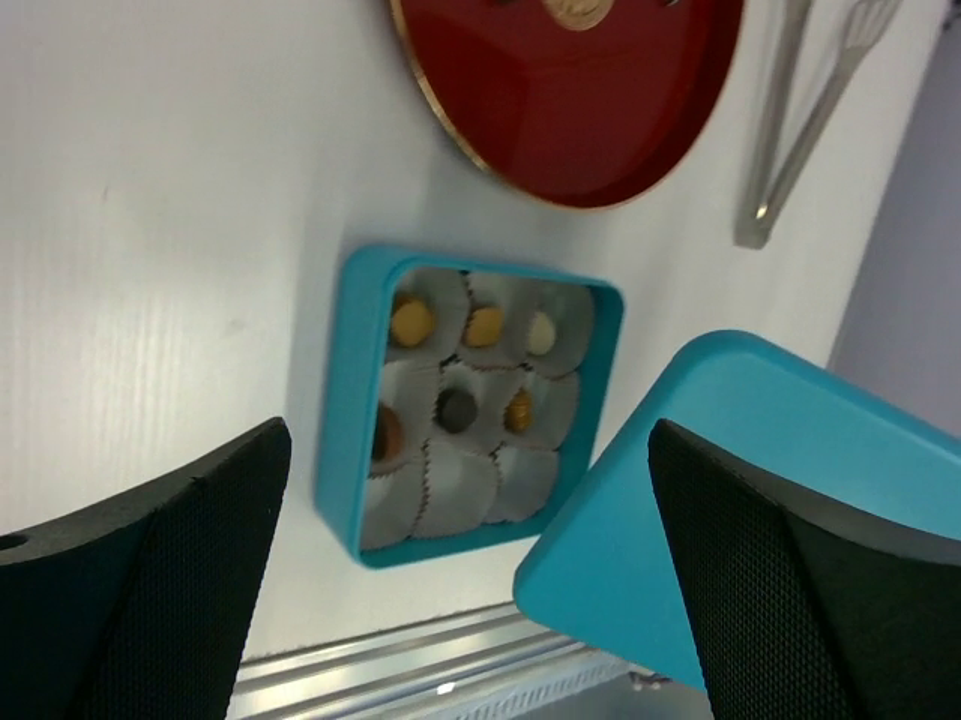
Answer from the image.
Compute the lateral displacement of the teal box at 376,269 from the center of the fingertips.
It comes to 2.0 in to the left.
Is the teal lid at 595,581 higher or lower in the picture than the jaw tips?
In the picture, the teal lid at 595,581 appears lower than the jaw tips.
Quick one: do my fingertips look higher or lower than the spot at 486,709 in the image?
The fingertips are higher in the image.
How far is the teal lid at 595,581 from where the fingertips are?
Around 6.5 in to the teal lid at 595,581.
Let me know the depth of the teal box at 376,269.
Close to 12.4 in.
